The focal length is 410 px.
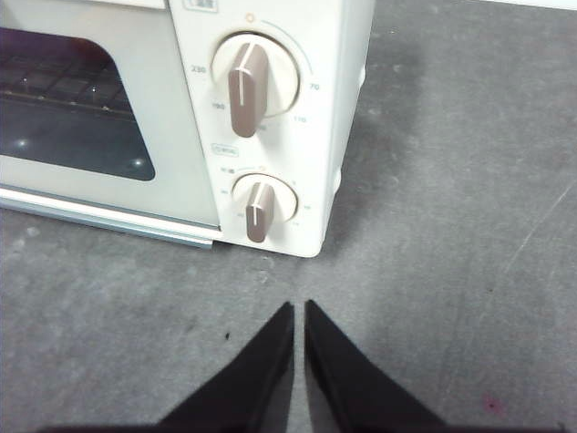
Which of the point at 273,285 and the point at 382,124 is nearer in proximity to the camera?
the point at 273,285

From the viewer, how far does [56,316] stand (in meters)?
0.26

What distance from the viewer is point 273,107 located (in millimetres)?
171

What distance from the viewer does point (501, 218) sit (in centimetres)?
31.4

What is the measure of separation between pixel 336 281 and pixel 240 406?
0.704 feet

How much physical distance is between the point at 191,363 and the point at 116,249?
105mm

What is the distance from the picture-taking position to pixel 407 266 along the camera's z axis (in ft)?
0.94

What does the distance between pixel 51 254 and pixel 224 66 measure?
211 millimetres

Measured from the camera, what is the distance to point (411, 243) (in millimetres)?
299

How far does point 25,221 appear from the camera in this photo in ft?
1.03

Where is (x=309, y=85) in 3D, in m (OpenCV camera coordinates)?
(0.008, -0.052, 0.162)

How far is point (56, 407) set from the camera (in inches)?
9.06

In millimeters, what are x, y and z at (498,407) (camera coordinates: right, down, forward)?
(117, 107, 229)

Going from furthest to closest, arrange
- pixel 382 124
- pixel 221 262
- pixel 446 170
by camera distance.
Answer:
pixel 382 124 → pixel 446 170 → pixel 221 262

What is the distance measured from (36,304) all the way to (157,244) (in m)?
0.08

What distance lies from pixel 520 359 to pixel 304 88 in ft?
0.68

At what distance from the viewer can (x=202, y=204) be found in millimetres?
246

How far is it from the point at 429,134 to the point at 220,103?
0.837 ft

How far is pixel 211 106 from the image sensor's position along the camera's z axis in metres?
0.18

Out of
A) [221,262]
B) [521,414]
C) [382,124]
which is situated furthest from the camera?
[382,124]

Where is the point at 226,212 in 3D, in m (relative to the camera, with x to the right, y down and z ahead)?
(-0.036, -0.002, 0.242)

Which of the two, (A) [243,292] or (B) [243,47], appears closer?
(B) [243,47]

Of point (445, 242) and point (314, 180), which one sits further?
point (445, 242)
